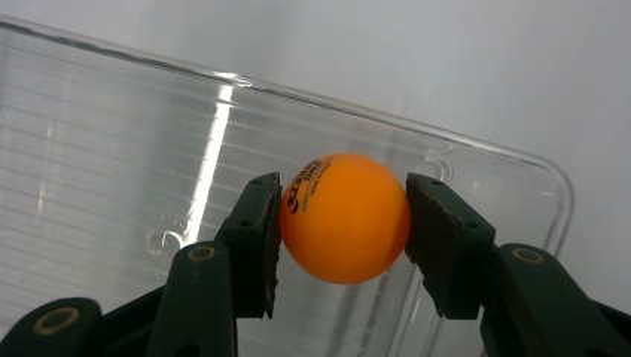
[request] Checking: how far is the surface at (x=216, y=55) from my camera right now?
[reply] 0.156 m.
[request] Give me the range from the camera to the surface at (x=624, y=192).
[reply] 0.151 m.
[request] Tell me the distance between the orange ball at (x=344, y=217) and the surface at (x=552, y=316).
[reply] 0.041 m.
